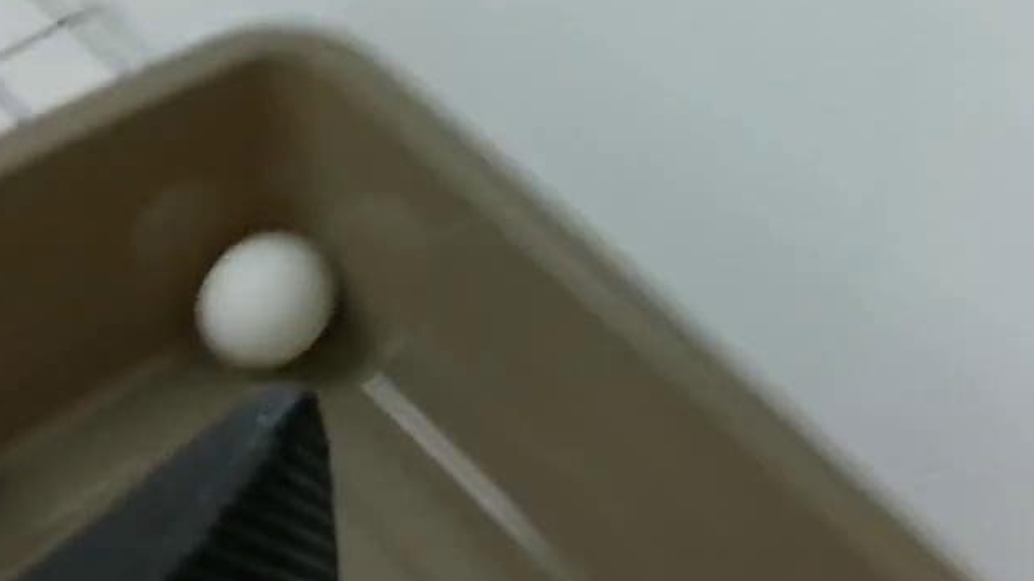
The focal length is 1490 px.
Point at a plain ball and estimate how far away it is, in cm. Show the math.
Location: (264, 302)
Edge pixels: (214, 353), (317, 250)
Apparent size = sqrt((317 - 214)^2 + (353 - 250)^2) = 146 px
True size ≈ 4.7 cm
Distance from the camera = focal length * true size / apparent size = 1490 * 4.7 / 146 = 48.0 cm
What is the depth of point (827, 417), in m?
0.418
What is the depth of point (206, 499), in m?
0.095
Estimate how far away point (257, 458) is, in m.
0.101
